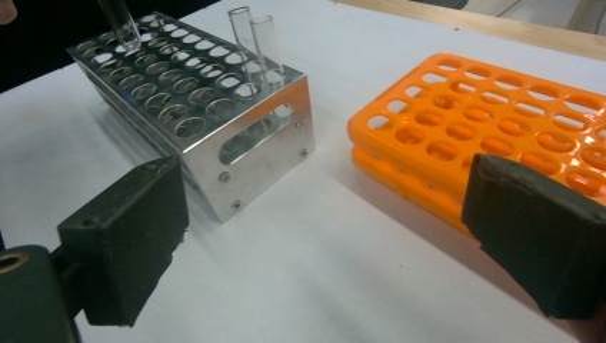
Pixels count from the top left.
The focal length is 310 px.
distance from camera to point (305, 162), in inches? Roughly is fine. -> About 10 in.
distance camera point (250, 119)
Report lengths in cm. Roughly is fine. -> Maybe 20 cm.
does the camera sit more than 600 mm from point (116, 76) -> no
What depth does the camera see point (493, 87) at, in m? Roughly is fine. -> 0.22 m from the camera.
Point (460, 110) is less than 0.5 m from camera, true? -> yes
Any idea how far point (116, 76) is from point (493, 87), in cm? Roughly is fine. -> About 29 cm.
